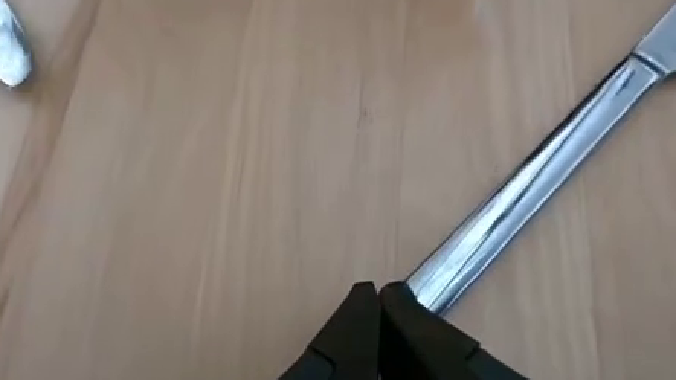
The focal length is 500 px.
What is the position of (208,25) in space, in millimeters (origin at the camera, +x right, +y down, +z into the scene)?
(-37, -47, 144)

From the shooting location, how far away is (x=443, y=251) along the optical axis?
11.1 centimetres

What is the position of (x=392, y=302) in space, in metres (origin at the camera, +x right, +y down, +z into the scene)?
(0.010, 0.022, 0.094)

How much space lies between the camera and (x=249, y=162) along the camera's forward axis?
0.127 meters

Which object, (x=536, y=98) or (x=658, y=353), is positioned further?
(x=536, y=98)

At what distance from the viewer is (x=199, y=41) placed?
14.2 centimetres

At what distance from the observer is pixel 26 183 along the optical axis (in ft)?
0.419

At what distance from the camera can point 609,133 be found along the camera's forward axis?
12.2cm

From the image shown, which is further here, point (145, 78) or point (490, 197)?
point (145, 78)

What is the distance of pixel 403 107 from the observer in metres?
0.130

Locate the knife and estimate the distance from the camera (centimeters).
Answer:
(557, 170), 11.8 centimeters

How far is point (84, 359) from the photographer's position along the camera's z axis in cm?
11.1

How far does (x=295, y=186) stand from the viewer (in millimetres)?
124

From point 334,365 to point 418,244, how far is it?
5.2 cm

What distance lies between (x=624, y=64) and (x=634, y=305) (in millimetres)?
62

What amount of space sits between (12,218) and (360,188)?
0.089 meters

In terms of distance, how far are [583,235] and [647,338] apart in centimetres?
2.5
